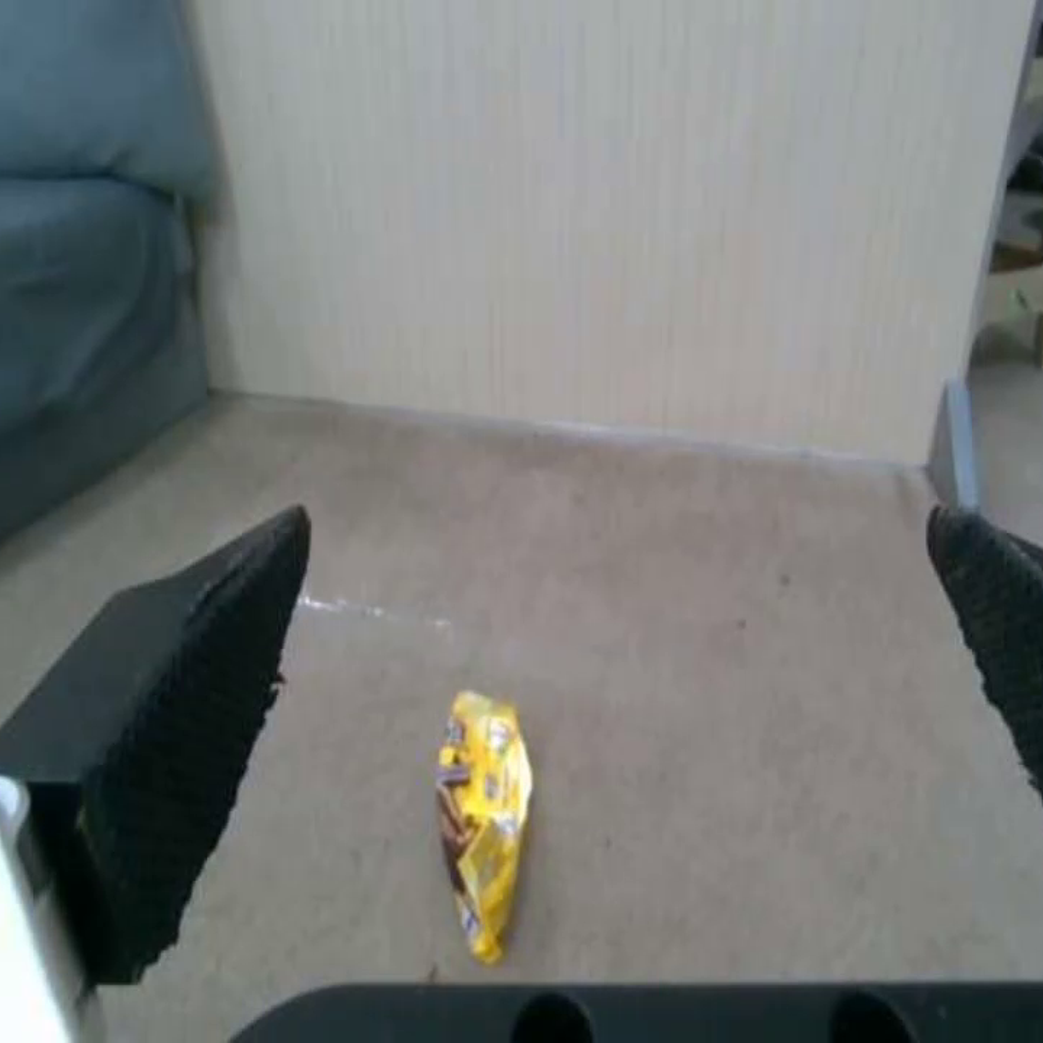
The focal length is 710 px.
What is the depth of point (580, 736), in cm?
65.9
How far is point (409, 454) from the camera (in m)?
1.099
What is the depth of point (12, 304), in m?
0.861
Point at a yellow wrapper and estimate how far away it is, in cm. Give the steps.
Position in the image: (484, 769)
Edge pixels: (441, 827), (523, 827)
Apparent size = 523 − 441 = 82 px
Actual size ≈ 6.8 cm
Distance from the camera = focal length × actual size / apparent size = 710 × 6.8 / 82 = 58.9 cm
